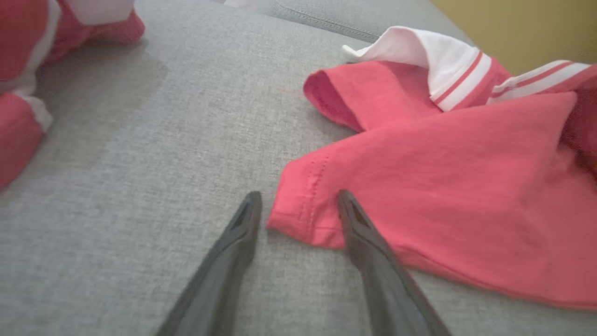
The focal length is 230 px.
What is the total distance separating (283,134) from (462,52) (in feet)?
0.535

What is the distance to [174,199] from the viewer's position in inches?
3.60

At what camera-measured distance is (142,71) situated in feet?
0.432

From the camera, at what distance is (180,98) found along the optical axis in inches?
4.93

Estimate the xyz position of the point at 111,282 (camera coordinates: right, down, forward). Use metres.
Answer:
(-0.061, 0.034, 0.072)

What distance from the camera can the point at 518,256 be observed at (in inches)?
3.78

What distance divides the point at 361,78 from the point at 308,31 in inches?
5.45

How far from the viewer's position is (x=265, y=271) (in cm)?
8.4

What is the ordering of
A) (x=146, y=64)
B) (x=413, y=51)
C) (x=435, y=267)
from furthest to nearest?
(x=413, y=51)
(x=146, y=64)
(x=435, y=267)

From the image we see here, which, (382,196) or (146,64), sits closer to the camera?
(382,196)

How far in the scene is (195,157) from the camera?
10.4 centimetres

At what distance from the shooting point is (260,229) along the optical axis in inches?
3.65

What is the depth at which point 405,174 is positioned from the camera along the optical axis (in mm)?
103

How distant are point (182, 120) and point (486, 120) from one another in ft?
0.491

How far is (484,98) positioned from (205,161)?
0.199 m

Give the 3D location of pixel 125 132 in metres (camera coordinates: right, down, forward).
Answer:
(-0.081, -0.021, 0.104)

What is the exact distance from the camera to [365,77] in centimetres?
14.7

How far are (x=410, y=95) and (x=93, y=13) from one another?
19.9 centimetres

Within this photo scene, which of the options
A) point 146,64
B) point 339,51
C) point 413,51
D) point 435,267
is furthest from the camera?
point 339,51

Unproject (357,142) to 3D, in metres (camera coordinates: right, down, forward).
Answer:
(0.027, -0.016, 0.105)

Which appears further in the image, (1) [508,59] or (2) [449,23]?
(2) [449,23]

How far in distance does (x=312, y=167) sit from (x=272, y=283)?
0.049 metres

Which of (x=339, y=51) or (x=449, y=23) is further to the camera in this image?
(x=449, y=23)
